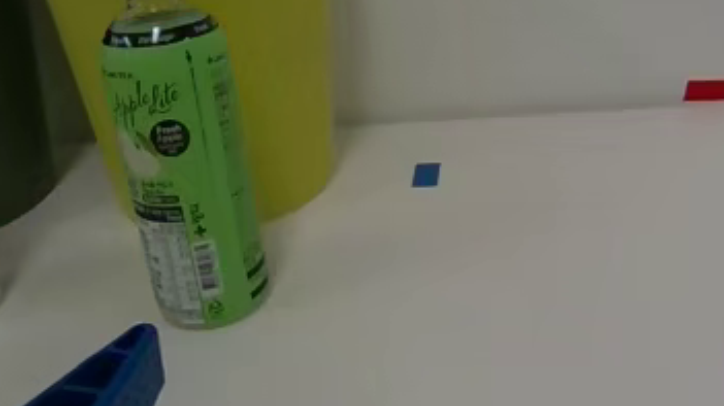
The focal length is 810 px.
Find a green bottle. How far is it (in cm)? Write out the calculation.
Pixel: (168, 83)
Endpoints: (121, 144), (238, 120)
Size in the image = √((238 - 121)² + (144 - 120)²) = 119 px
True size ≈ 5.8 cm
Depth = focal length × true size / size in the image = 810 × 5.8 / 119 = 39.5 cm
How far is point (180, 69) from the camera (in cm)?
38.6
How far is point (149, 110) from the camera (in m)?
0.389
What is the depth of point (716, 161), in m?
0.596
